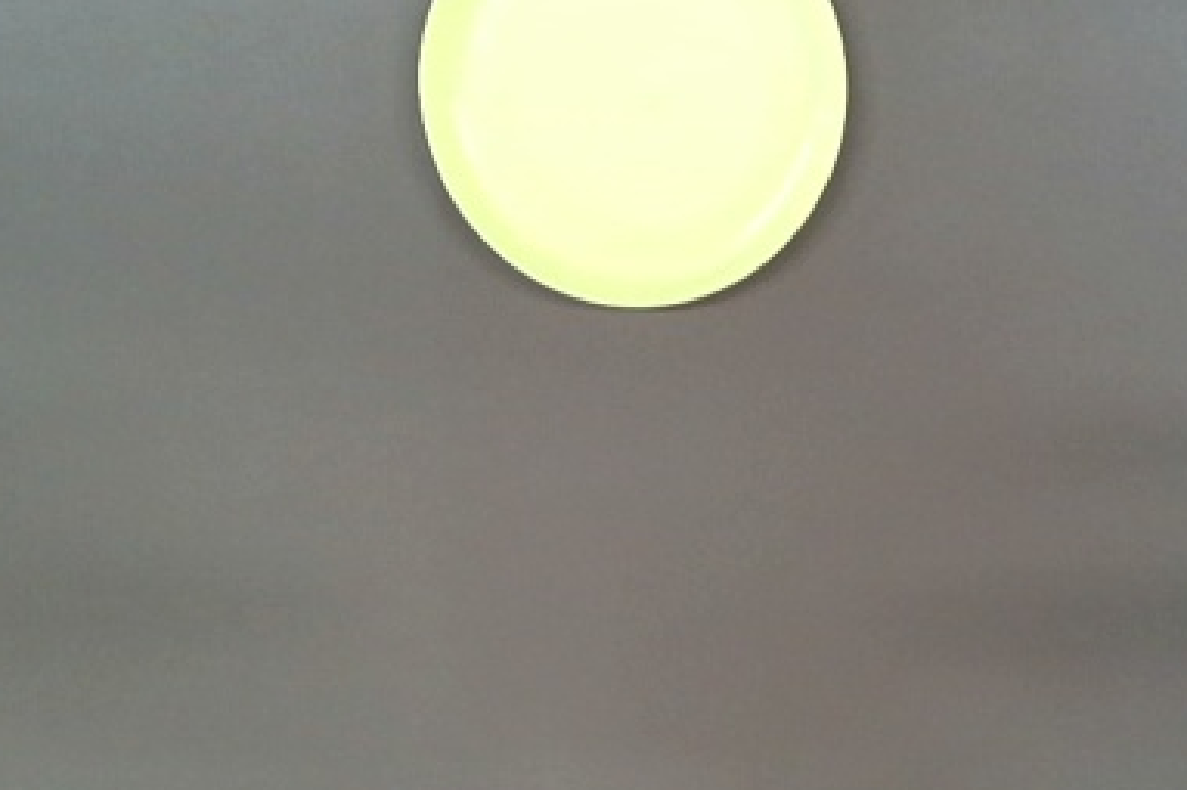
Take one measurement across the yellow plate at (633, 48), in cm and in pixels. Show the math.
True size ≈ 18.6 cm
Edge pixels: (419, 83), (844, 83)
Size in the image = 844 − 419 = 425 px
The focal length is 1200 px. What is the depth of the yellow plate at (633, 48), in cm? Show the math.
Distance from the camera = focal length × true size ÷ size in the image = 1200 × 18.6 ÷ 425 = 52.5 cm
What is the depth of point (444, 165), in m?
0.529
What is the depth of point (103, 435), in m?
0.573
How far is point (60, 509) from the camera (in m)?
0.583
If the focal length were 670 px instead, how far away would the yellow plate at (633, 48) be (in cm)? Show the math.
Distance from the camera = focal length × true size ÷ size in the image = 670 × 18.6 ÷ 425 = 29.3 cm
